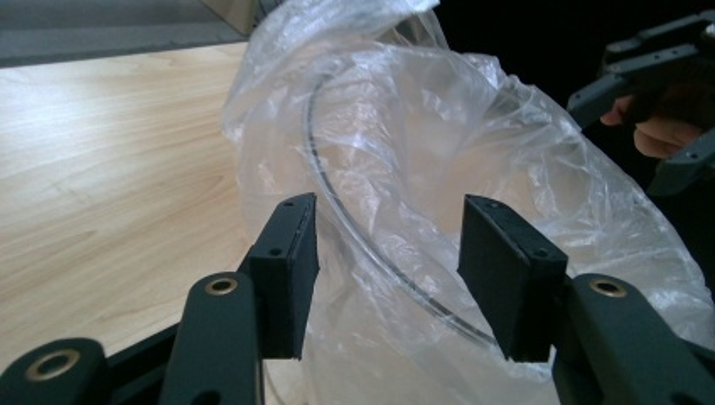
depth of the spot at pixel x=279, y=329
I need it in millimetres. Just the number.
76
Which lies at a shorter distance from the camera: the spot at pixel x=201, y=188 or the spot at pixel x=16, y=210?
spot at pixel x=16, y=210
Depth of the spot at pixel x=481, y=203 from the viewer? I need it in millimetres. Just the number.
99
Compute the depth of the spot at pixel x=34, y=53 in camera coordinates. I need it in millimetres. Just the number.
1266
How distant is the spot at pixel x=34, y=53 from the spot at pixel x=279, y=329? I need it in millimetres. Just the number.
1715
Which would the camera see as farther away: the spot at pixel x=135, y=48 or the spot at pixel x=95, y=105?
spot at pixel x=135, y=48
